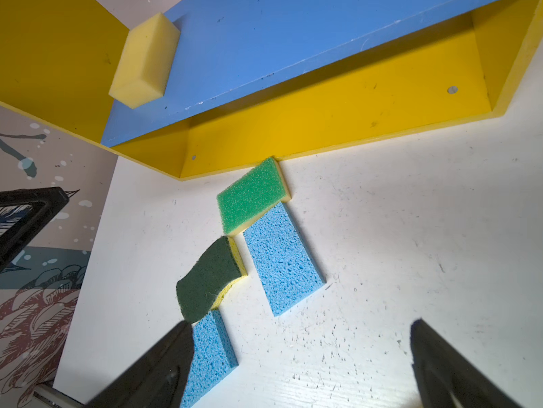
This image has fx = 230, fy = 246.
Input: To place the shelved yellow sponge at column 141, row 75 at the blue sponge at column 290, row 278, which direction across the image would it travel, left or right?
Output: right
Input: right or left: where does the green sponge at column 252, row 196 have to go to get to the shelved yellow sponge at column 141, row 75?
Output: left
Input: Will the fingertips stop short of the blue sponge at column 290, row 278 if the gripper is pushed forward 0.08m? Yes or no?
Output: yes
